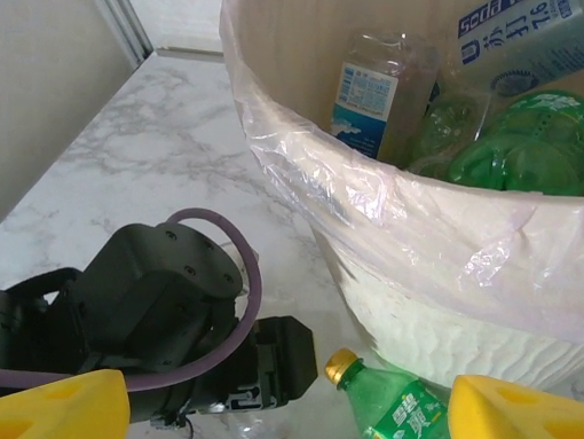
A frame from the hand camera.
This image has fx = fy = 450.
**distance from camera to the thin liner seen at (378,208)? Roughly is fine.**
Around 0.14 m

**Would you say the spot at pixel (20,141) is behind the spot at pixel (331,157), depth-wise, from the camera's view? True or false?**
True

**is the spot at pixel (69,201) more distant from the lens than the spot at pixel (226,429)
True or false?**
True

